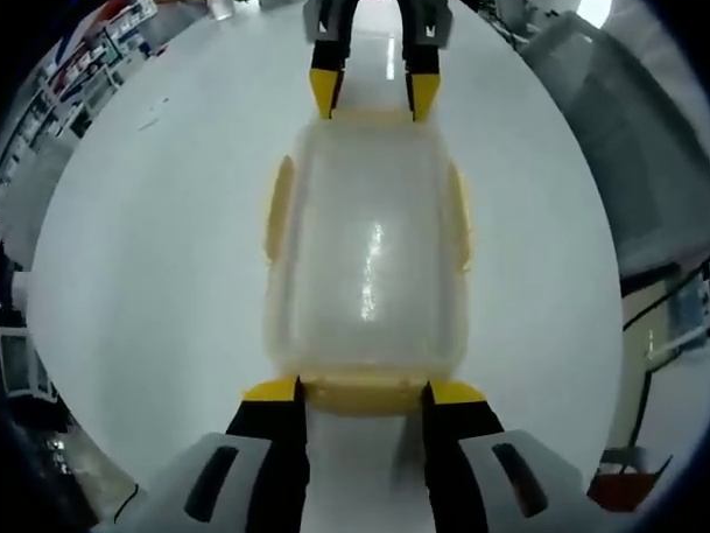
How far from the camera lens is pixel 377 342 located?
0.420ft

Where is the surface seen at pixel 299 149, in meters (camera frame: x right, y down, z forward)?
(-0.045, -0.092, 0.177)

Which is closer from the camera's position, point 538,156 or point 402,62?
point 538,156

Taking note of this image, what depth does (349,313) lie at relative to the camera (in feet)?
0.442

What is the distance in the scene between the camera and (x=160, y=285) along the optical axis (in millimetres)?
157

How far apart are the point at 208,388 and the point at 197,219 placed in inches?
5.12

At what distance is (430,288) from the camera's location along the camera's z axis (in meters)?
0.138

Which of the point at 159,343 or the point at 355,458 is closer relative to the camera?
the point at 355,458

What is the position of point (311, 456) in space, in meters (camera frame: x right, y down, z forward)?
(-0.028, 0.120, 0.122)

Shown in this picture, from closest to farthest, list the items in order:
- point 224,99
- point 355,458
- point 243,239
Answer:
1. point 355,458
2. point 243,239
3. point 224,99

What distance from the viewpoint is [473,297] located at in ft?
0.471

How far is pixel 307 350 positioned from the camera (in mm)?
131

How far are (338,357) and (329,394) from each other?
0.022m

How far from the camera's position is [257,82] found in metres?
0.223

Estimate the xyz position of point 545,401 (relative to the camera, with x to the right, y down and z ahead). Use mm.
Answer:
(136, 99, 119)

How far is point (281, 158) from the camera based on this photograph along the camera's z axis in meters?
0.181

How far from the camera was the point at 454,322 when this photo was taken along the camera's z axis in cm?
13.4

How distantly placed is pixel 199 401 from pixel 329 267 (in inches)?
5.38

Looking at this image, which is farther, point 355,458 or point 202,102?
point 202,102

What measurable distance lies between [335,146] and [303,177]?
4.3 cm

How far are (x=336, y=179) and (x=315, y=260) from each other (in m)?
0.057

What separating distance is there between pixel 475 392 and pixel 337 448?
9.4 cm

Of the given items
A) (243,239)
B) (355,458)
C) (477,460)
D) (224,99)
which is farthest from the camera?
(224,99)
